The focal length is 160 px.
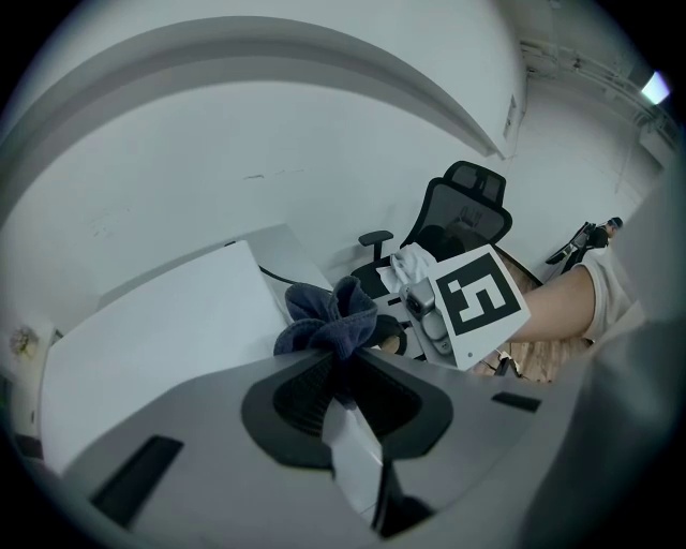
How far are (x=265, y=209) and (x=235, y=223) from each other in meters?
0.134

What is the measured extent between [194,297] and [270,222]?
595 mm

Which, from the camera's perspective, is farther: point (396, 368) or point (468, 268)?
point (468, 268)

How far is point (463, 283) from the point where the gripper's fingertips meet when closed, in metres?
0.111

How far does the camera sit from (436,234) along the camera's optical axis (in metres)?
0.867

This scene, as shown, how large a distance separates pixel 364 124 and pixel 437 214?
2.059 feet

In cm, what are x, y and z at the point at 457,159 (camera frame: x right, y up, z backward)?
(101.6, 98.7, -105.5)

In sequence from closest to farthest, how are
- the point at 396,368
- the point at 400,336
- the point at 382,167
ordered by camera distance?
the point at 396,368
the point at 400,336
the point at 382,167

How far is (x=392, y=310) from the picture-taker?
0.169 metres

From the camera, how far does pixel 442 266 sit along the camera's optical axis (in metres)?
0.142

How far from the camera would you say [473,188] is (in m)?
0.648

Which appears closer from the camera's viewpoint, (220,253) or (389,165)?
(220,253)

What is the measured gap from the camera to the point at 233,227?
57.2 cm

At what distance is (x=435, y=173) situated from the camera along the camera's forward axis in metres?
1.024

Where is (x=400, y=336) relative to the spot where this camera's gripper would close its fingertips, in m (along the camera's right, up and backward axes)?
(0.054, -0.013, -0.045)

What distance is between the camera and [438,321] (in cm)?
13.5

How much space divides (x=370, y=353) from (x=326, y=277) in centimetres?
103.0

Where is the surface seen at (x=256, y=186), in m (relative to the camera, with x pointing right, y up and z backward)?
(-0.316, 0.324, -0.525)

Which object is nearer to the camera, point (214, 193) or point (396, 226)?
point (214, 193)

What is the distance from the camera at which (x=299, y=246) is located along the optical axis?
2.014 feet

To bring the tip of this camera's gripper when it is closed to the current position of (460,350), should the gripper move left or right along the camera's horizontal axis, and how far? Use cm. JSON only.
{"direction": "right", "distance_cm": 8.8}

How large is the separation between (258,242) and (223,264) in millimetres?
485

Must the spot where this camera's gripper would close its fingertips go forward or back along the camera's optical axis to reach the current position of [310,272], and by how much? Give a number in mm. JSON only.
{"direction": "forward", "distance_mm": 429}

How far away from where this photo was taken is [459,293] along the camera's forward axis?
0.404 ft

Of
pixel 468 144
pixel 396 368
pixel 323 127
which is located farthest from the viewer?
pixel 468 144

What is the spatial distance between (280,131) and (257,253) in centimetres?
45.2

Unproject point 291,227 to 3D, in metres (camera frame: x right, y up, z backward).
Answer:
(-0.234, 0.208, -0.727)
